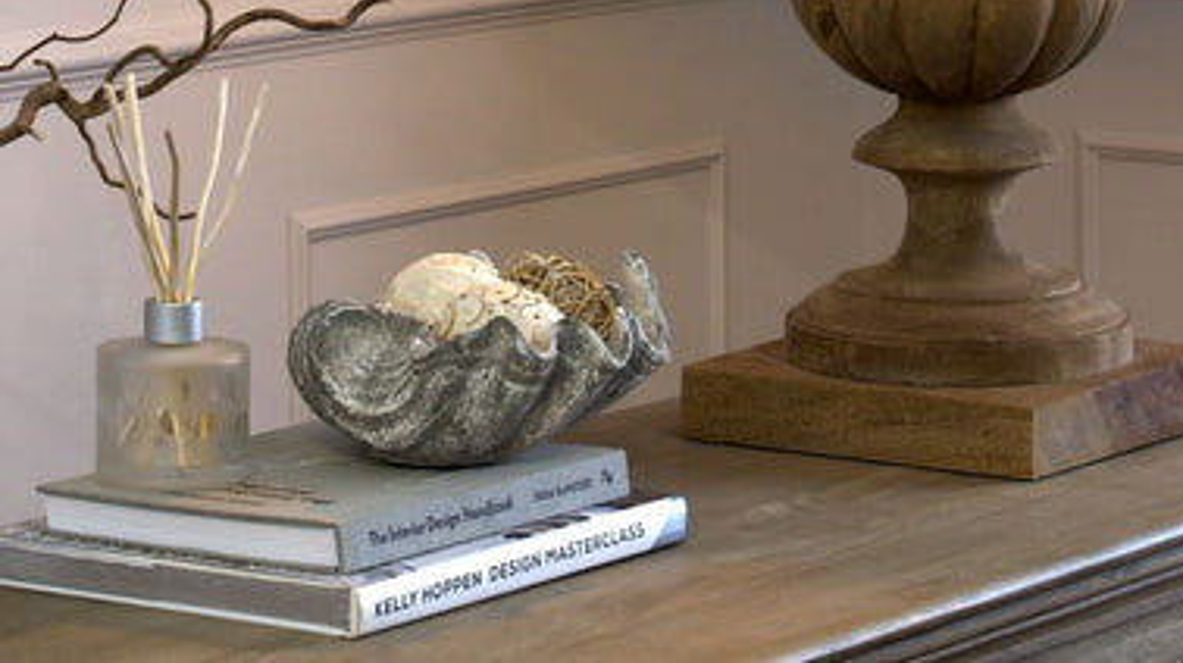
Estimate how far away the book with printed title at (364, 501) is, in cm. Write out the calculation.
Opposite edges: (38, 497), (630, 489)
Real span ~ 30.9 cm
Apparent span = sqrt((630 - 38)**2 + (497 - 489)**2) = 592 px
Focal length ~ 5990 px
Distance = focal length * real span / apparent span = 5990 * 30.9 / 592 = 312.7 cm
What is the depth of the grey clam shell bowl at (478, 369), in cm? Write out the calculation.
Opposite edges: (297, 393), (670, 335)
Real span ~ 20.0 cm
Apparent span = sqrt((670 - 297)**2 + (393 - 335)**2) = 377 px
Distance = focal length * real span / apparent span = 5990 * 20.0 / 377 = 317.8 cm
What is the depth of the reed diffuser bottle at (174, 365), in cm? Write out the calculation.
Opposite edges: (220, 80), (202, 482)
Real span ~ 21.3 cm
Apparent span = sqrt((220 - 202)**2 + (482 - 80)**2) = 402 px
Distance = focal length * real span / apparent span = 5990 * 21.3 / 402 = 317.4 cm
